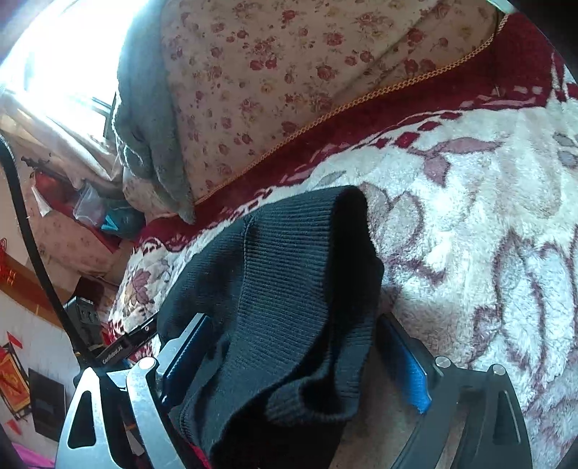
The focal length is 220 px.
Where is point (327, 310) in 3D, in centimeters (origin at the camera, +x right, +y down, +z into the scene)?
(1.3, 2.0, 7.9)

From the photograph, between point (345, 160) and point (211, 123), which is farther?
point (211, 123)

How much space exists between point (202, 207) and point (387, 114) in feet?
1.589

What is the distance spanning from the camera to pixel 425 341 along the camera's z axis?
8.5 cm

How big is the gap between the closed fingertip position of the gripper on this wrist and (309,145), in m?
0.280

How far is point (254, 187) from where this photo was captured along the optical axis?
40.4 centimetres

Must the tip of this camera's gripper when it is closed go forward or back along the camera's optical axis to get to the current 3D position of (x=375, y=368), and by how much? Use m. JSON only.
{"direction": "back", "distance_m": 0.033}

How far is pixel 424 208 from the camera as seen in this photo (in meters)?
0.121

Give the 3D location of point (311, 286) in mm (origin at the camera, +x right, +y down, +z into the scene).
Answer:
(8, 12, 84)

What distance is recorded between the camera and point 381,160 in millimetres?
175

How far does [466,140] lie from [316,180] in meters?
0.155

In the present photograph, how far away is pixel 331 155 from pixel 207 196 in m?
0.385

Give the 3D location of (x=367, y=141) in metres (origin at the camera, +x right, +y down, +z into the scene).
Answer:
(0.085, -0.128, 0.213)

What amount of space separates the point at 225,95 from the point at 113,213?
3.173 feet

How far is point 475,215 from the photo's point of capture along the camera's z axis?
3.60 inches

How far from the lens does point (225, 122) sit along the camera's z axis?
1.221 ft

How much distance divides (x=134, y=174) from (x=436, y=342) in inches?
31.00

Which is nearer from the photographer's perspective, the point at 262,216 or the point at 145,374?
the point at 145,374

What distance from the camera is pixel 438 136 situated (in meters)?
0.139

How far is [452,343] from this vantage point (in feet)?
0.246

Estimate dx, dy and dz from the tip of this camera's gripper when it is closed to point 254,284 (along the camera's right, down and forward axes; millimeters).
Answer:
(-18, -24, -29)

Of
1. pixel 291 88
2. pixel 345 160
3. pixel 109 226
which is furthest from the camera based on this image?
pixel 109 226

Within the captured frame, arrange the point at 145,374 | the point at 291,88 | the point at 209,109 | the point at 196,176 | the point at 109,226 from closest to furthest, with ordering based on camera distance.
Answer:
the point at 145,374
the point at 291,88
the point at 209,109
the point at 196,176
the point at 109,226

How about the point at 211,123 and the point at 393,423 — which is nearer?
the point at 393,423

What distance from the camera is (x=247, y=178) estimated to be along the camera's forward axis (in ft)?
1.384

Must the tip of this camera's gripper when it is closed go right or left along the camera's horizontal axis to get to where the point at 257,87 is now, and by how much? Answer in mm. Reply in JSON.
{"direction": "left", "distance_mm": 58}

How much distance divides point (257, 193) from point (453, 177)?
1.044 feet
